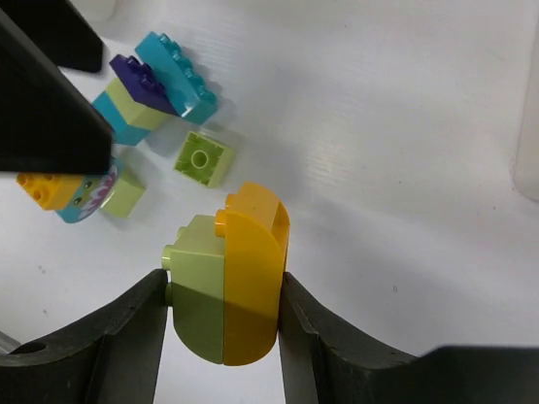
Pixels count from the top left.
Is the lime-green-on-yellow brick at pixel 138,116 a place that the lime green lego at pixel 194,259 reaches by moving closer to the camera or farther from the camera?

farther

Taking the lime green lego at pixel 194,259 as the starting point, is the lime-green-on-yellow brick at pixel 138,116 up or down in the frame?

up

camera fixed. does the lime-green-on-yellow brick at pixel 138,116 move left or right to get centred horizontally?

right

